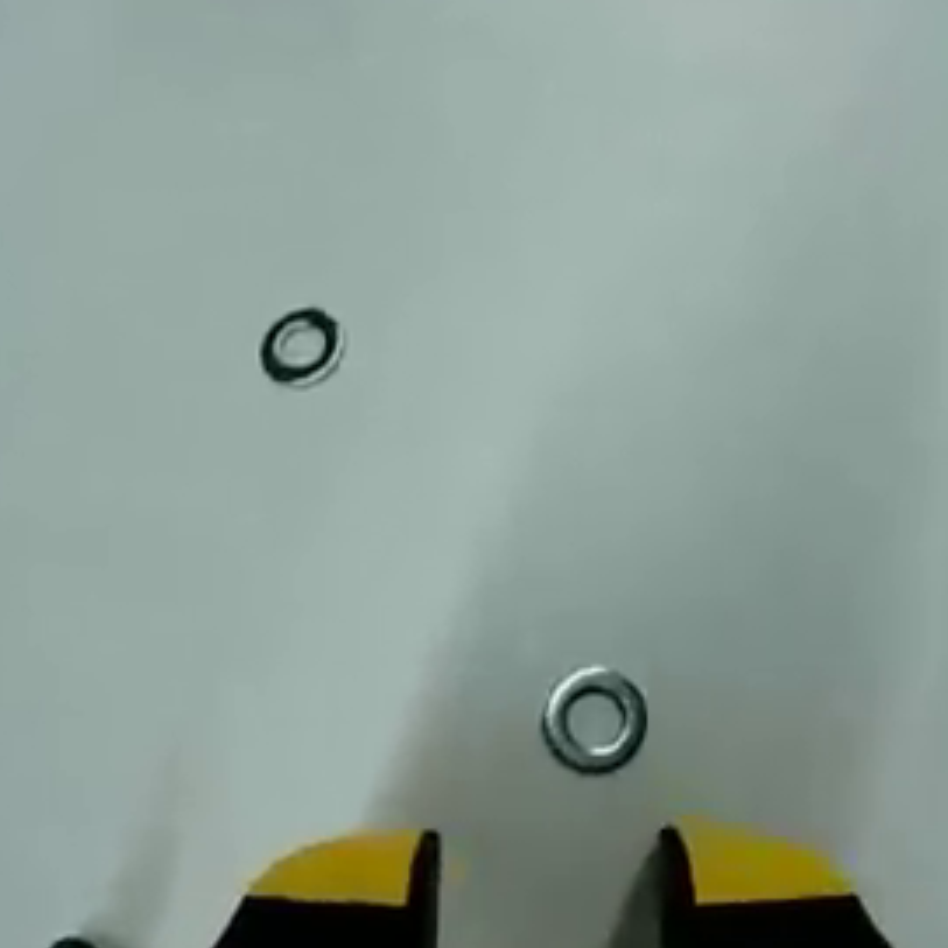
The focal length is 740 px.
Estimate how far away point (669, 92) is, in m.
0.19
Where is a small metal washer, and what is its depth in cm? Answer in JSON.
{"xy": [599, 683], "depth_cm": 13.7}
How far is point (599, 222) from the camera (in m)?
0.17
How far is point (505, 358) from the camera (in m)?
0.16
